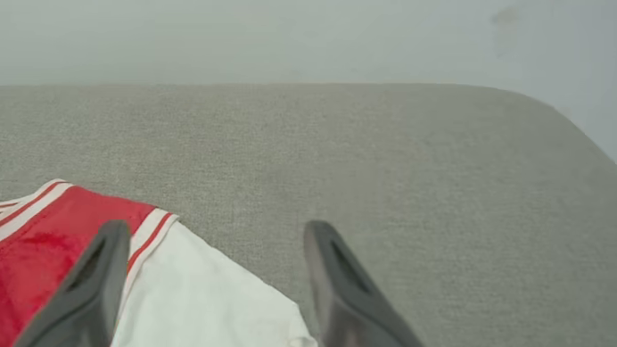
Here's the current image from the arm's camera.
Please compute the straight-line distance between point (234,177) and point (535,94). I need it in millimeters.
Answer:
571
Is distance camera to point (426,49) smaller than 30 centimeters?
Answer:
No
